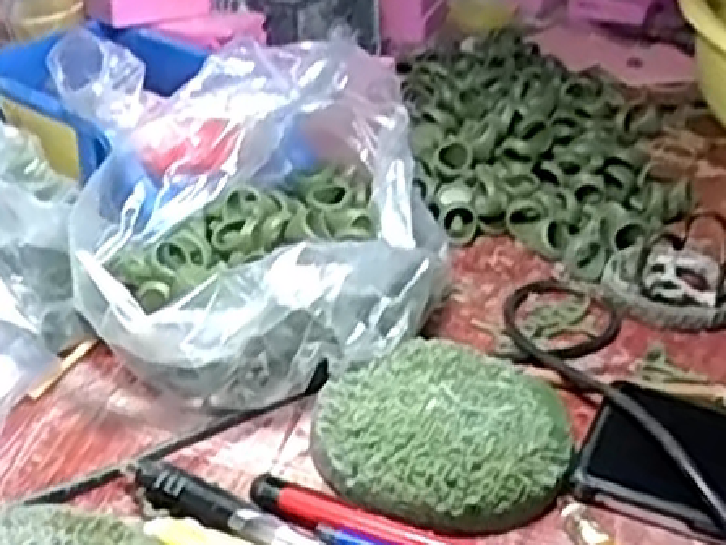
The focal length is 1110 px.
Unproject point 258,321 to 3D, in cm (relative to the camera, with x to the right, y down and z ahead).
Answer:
(-4.3, 2.0, 45.3)

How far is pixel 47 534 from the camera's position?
369 mm

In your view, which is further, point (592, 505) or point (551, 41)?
point (551, 41)

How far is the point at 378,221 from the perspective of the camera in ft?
1.818

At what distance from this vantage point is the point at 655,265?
1.991 ft

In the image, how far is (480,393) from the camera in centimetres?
47.2

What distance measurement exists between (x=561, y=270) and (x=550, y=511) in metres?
0.195

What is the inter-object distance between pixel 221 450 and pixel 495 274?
0.688 feet

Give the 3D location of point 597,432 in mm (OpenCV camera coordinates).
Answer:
(98, 67, 470)

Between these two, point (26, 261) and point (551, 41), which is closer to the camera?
point (26, 261)

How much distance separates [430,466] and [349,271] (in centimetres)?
9.3

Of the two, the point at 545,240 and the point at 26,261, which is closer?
the point at 26,261

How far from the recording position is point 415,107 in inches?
28.64

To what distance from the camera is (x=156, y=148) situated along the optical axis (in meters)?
0.566

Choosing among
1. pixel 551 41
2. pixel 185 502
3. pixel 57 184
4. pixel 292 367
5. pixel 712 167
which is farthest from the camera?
pixel 551 41

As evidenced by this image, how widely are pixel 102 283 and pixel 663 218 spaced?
14.56 inches

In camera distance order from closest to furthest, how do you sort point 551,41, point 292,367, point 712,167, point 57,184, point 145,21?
point 292,367 → point 57,184 → point 145,21 → point 712,167 → point 551,41

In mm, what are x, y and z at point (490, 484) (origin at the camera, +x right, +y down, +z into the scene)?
(49, 82, 431)

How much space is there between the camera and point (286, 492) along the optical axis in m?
0.435

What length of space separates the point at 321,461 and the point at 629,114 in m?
0.443

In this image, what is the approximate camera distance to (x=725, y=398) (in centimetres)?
51.1

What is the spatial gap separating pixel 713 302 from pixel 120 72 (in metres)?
0.324

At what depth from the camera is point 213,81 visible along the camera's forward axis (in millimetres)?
549
